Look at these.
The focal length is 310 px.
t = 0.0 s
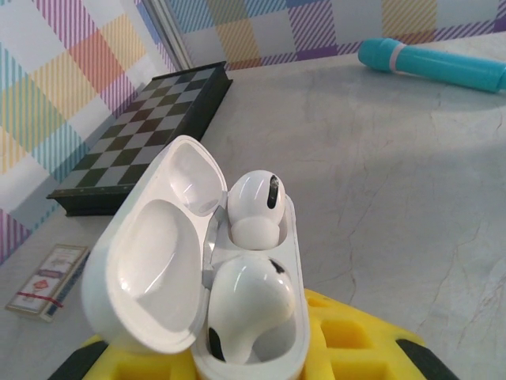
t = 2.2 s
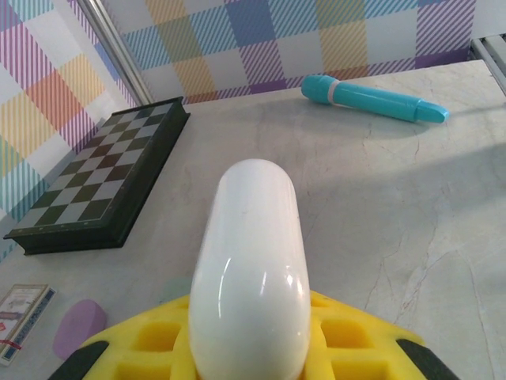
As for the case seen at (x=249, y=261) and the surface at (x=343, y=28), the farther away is the surface at (x=343, y=28).
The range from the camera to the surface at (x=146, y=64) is 76.9 centimeters.
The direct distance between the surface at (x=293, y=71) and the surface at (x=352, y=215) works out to 44.8 centimeters.
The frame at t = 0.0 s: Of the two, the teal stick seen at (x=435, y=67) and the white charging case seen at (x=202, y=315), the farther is the teal stick.
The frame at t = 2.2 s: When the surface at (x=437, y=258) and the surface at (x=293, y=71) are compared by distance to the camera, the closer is the surface at (x=437, y=258).
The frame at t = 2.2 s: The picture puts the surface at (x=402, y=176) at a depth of 36.4 centimeters.
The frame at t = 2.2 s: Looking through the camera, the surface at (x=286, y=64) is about 67.8 centimeters away.
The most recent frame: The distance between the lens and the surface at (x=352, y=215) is 34.3 centimeters.
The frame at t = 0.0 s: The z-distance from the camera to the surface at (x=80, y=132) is 57.2 centimeters.
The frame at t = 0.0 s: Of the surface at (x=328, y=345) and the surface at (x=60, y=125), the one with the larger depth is the surface at (x=60, y=125).
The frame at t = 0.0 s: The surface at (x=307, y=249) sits 29.6 centimeters from the camera.
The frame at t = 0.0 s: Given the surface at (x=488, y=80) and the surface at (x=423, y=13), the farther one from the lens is the surface at (x=423, y=13).
